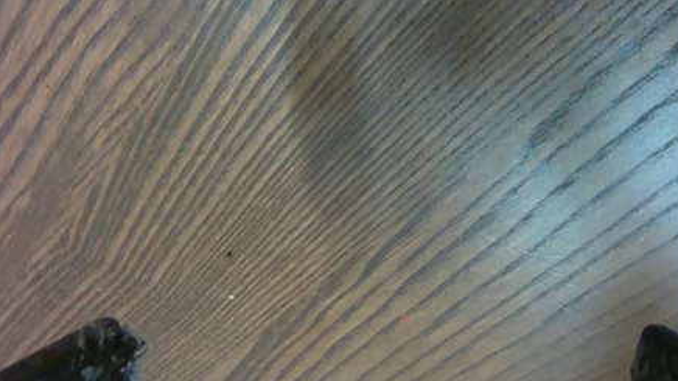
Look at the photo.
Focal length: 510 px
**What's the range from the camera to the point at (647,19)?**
123 millimeters

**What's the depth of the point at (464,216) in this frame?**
173 millimeters

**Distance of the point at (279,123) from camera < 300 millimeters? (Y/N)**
Y

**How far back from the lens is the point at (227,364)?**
252 millimeters

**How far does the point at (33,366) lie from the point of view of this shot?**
79 millimeters

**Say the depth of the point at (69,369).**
81 millimeters

